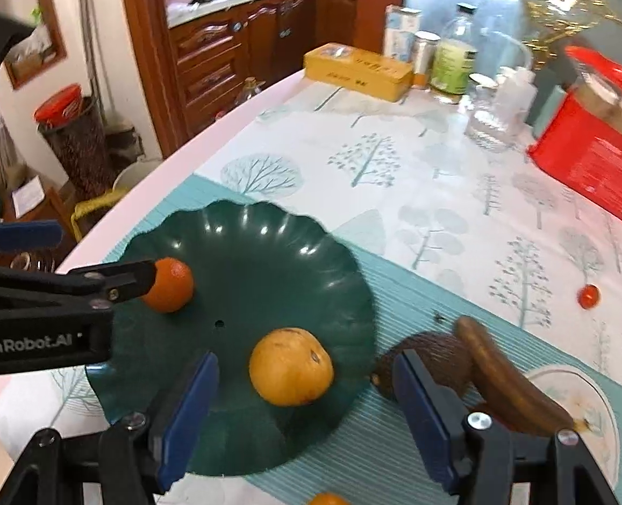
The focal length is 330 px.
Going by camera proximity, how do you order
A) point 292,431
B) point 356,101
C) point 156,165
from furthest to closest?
point 156,165, point 356,101, point 292,431

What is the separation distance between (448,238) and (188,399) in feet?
1.035

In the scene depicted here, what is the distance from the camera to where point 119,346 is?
0.230 meters

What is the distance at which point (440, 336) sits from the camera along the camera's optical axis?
0.211m

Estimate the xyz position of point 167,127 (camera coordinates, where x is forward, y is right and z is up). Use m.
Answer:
(1.136, -0.556, 0.498)

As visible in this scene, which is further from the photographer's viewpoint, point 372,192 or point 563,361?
point 372,192

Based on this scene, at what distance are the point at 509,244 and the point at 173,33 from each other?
127.6 cm

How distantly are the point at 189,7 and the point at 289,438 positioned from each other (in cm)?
139.3

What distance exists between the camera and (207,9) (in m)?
1.019

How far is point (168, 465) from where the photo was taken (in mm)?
61

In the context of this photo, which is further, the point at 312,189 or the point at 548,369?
the point at 312,189

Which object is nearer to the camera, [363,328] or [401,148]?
[363,328]

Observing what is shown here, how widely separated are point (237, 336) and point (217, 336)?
16mm

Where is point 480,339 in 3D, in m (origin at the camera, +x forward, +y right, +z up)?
(0.226, 0.132, -0.066)

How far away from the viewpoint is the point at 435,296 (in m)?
0.290

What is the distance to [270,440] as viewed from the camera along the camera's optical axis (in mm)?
196

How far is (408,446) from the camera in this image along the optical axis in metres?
0.210

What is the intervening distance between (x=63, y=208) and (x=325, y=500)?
1307mm

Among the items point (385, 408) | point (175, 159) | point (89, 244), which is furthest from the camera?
point (175, 159)

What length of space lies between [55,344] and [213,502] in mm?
184

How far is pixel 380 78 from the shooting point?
1.609ft

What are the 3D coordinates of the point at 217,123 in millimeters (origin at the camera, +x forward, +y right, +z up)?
(450, -137, 193)

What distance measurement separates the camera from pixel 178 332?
250 millimetres
